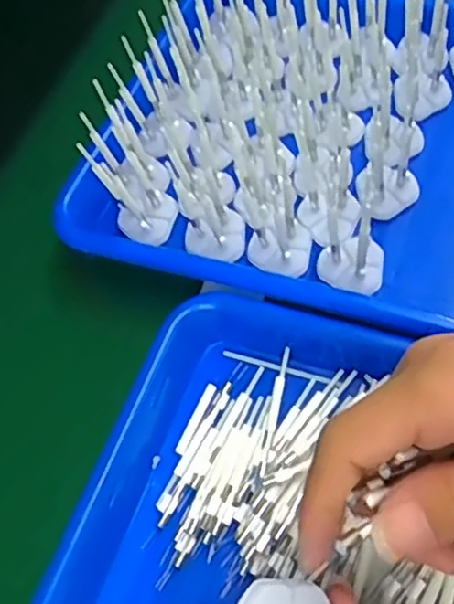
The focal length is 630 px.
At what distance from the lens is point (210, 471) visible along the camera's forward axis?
0.32m

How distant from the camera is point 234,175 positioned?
15.50 inches

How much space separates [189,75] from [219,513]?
0.28m

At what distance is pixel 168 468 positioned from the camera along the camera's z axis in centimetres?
33.3

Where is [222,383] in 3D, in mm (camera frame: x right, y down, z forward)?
(-1, 43, 346)

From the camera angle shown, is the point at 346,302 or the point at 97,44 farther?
the point at 97,44

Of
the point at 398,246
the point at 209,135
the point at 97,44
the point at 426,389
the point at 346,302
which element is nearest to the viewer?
the point at 426,389

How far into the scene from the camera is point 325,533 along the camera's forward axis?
0.20m

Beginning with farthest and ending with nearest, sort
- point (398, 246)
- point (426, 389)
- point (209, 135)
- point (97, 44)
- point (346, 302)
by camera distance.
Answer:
point (97, 44), point (209, 135), point (398, 246), point (346, 302), point (426, 389)

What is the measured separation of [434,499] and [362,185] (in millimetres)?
222

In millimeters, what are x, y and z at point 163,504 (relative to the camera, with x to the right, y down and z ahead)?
(-30, 99, 322)

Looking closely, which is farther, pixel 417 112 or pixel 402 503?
pixel 417 112

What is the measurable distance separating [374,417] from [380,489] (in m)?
0.03

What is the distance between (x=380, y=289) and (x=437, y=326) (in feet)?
0.16

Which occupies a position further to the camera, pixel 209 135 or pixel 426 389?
pixel 209 135

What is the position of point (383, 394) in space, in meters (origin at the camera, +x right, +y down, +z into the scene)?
(0.049, 0.029, 0.195)

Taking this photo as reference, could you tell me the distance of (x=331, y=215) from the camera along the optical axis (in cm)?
36.7

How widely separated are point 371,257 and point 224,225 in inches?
3.54

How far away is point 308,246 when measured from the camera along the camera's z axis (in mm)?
363

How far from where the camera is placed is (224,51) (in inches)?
16.77

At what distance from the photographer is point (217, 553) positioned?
1.000ft

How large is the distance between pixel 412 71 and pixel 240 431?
26.2 cm

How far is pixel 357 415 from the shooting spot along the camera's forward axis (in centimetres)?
19.8
